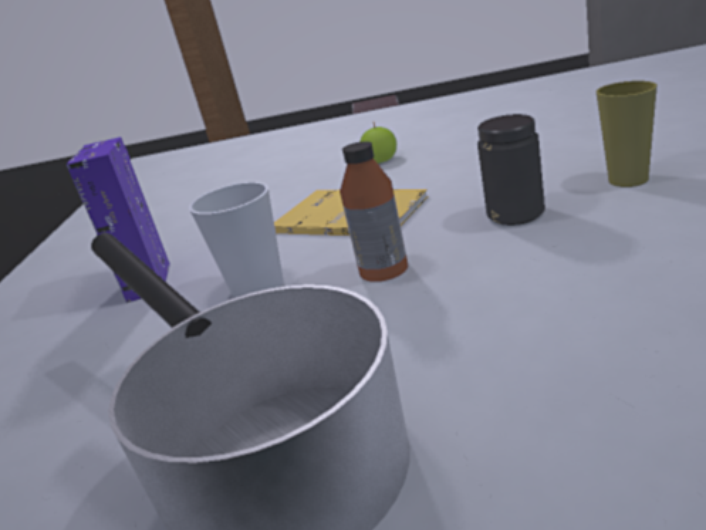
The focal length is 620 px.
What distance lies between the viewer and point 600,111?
2.257 ft

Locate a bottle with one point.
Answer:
(371, 215)

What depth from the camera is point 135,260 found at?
20.62 inches

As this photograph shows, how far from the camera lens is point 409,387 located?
0.480 m

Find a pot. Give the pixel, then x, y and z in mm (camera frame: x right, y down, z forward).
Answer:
(253, 399), at (-77, 105, 496)

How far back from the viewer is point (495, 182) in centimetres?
66.4

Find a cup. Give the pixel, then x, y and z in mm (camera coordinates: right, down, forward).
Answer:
(627,130), at (311, -153, 670)

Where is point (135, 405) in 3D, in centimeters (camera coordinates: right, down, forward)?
(-13.7, 8.8, 40.9)

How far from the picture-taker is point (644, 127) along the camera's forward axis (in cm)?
66.8

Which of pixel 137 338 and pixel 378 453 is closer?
pixel 378 453

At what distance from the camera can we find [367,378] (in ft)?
1.131

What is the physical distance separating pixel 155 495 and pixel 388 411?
0.135 m

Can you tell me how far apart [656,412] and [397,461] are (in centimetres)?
17.5

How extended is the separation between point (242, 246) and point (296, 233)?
0.174m

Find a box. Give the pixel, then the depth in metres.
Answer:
[118,203], 0.675 metres

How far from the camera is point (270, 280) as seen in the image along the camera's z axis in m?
0.662

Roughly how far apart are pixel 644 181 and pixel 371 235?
0.347 meters

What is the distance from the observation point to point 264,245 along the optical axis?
0.642 meters

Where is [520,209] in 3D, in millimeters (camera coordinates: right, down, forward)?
(186, -61, 668)
